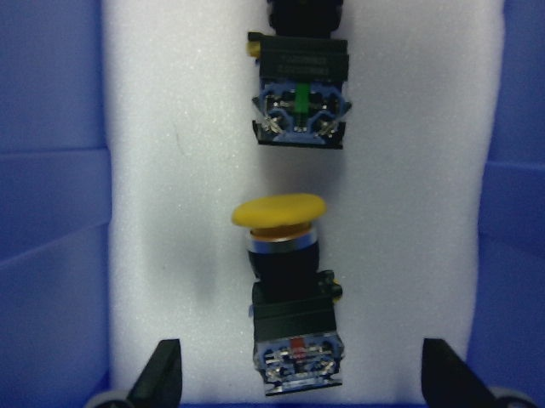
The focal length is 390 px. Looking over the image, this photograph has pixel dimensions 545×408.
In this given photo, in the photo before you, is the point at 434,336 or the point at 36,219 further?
the point at 434,336

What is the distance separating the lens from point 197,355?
0.627 feet

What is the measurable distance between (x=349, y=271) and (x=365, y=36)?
106 millimetres

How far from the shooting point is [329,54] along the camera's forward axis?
142mm

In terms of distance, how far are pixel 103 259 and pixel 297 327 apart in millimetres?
92

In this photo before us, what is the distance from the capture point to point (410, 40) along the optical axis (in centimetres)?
17.2

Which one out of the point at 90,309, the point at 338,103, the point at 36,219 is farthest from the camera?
the point at 90,309

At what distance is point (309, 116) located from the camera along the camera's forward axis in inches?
5.84

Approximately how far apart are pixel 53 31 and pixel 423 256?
0.176m

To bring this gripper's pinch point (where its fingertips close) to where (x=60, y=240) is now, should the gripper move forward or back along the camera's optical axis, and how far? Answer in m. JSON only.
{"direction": "back", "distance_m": 0.018}

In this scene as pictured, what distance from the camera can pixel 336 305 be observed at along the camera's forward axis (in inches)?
7.46

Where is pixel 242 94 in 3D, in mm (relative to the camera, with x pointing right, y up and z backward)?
(-14, 49, -175)

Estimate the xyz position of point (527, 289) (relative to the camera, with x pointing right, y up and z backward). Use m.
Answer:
(0.098, -0.033, -0.153)

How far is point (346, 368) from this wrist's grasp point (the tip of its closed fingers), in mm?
46

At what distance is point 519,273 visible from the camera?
0.516ft

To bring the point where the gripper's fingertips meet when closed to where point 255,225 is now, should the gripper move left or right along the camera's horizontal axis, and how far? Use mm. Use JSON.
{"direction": "left", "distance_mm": 20}

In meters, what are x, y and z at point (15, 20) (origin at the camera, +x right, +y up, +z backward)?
(-0.077, 0.055, -0.116)

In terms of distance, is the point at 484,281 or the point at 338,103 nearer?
the point at 338,103

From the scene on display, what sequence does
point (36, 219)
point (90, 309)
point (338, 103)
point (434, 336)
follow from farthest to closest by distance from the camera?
1. point (434, 336)
2. point (90, 309)
3. point (338, 103)
4. point (36, 219)

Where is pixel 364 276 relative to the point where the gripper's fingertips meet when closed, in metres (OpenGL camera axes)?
(0.030, 0.024, -0.027)

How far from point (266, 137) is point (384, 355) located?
4.82 inches

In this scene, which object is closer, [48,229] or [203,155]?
[48,229]

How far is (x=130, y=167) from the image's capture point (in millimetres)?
178

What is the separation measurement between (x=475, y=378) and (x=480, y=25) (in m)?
0.144

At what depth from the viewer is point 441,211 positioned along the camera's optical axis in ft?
0.601

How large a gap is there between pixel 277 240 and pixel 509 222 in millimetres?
96

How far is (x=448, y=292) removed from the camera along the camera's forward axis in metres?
0.188
